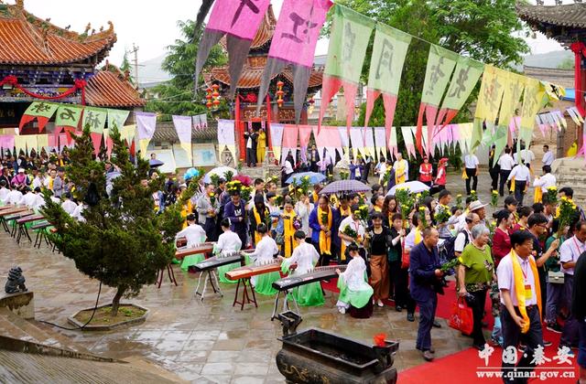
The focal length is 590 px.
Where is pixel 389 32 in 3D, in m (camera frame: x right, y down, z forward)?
(1.25, -2.06, 7.62)

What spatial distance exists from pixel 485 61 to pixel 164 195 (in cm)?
1928

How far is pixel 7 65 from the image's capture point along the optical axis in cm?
2372

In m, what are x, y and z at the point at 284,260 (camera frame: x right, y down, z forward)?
(-0.15, 1.15, 9.94)

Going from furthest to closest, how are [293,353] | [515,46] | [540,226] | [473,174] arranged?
[515,46]
[473,174]
[540,226]
[293,353]

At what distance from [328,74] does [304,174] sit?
9.65 metres

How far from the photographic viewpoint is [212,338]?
8.41 m

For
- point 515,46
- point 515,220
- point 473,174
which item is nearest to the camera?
point 515,220

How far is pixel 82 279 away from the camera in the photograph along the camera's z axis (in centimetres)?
1205

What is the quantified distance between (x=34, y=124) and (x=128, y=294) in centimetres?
1953

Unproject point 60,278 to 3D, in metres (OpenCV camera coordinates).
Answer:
(-4.81, 1.79, 12.25)

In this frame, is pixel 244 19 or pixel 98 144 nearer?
pixel 244 19

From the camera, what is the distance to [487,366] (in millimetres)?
7102

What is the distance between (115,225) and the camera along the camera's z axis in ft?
28.0

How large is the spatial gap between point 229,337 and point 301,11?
4.62 m

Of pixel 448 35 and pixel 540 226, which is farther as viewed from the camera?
pixel 448 35

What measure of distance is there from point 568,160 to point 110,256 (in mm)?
15716

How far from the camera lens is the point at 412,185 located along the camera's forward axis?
13.0 metres

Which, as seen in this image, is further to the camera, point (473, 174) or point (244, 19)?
point (473, 174)

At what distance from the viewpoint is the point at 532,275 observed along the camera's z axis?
6082 mm

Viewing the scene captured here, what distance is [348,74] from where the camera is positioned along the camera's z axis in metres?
7.14

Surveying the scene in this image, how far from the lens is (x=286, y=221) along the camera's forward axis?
11.5 metres

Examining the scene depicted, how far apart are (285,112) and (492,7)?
37.5ft
